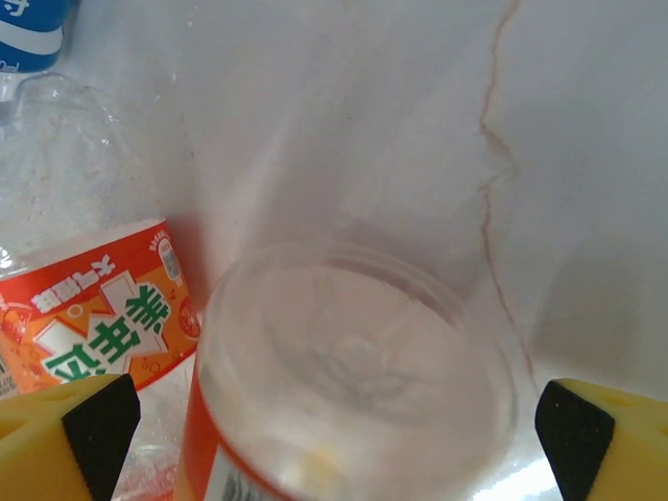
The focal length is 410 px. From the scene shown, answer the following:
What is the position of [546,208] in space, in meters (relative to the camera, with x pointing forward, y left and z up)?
(0.094, -0.049, 0.010)

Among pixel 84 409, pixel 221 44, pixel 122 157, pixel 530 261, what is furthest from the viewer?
pixel 122 157

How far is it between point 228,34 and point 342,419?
11.9cm

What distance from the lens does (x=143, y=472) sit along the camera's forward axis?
0.188 meters

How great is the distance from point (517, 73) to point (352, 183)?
0.047 m

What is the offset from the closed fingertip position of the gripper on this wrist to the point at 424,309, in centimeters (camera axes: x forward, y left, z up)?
(1.8, -2.4, 1.8)

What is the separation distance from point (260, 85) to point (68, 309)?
80 mm

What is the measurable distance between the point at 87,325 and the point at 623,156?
0.132 meters

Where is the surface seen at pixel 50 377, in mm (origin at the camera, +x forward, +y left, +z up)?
(106, 73, -33)

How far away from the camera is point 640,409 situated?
7.4 cm

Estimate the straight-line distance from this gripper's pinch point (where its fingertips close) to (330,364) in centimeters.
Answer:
3.2

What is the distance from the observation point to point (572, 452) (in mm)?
83

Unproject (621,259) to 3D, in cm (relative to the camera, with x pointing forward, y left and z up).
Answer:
(8.9, -6.4, -0.2)

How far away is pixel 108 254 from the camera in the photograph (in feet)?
0.361

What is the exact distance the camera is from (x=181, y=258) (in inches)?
5.79

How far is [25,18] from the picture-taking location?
0.121 m

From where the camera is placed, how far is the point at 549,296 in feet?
0.319

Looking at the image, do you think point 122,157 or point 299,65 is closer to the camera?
point 299,65

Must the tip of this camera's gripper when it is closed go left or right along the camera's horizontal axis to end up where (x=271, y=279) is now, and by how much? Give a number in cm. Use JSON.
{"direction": "left", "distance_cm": 2.1}

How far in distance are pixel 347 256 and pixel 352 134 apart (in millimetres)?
34

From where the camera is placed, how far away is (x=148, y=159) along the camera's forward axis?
144mm

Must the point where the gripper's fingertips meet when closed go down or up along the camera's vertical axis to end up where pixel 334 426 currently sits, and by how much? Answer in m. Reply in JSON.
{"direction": "down", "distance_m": 0.019}

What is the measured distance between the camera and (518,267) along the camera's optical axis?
99 mm

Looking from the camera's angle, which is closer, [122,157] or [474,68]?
[474,68]

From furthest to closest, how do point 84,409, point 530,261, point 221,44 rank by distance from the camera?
point 221,44, point 530,261, point 84,409

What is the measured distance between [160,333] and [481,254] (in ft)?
0.300

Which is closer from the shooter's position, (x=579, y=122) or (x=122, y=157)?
(x=579, y=122)
